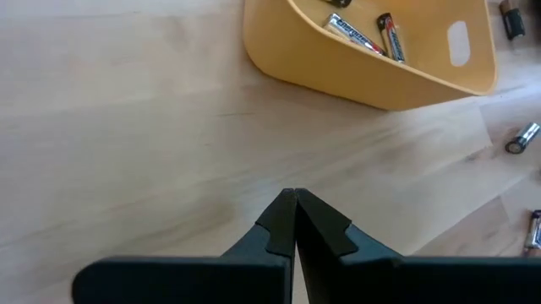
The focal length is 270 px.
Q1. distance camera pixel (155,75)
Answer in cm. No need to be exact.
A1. 13 cm

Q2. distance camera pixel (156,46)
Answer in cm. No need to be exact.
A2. 14 cm

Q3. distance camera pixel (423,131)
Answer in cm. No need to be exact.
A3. 22 cm

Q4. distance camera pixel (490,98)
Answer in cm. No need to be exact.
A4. 27 cm

